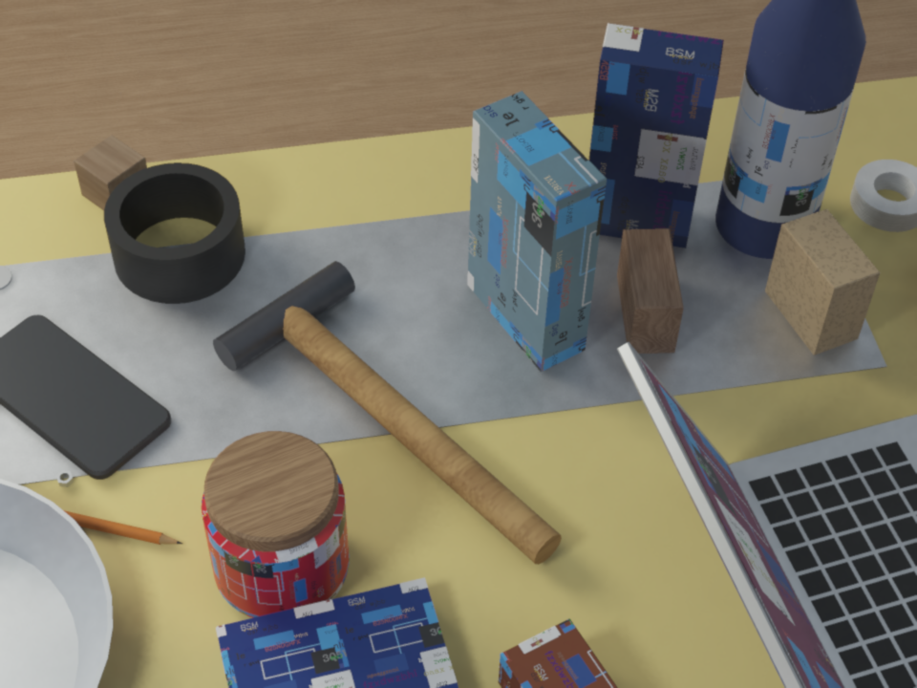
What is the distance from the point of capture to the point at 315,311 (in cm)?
113.6

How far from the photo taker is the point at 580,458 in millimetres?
1078

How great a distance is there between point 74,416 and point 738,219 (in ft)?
1.654

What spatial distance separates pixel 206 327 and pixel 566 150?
11.99 inches

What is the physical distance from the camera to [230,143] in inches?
94.05

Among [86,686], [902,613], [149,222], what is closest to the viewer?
[86,686]

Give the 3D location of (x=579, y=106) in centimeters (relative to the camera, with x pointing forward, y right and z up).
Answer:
(245.5, 18.8, 36.9)

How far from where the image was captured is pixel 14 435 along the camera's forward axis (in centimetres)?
108.1

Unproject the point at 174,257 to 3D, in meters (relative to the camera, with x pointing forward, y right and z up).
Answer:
(1.122, -0.202, 0.062)

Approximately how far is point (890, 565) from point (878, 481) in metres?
0.065

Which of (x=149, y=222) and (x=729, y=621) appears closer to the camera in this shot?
(x=729, y=621)

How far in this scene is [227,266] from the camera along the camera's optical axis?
1157 millimetres

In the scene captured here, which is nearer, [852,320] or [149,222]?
[852,320]

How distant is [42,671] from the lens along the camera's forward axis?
965mm

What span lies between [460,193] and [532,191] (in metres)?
0.230

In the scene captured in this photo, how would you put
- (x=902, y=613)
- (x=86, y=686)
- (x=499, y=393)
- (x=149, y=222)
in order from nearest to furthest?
1. (x=86, y=686)
2. (x=902, y=613)
3. (x=499, y=393)
4. (x=149, y=222)

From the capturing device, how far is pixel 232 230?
1.142 m

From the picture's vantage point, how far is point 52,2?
2593mm

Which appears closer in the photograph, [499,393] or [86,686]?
[86,686]

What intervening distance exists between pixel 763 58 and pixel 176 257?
1.417 feet

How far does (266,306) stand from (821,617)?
437 millimetres

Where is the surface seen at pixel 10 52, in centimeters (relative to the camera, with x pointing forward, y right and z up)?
(251.3, -71.3, 46.5)

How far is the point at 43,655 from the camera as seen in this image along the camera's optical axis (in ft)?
3.190
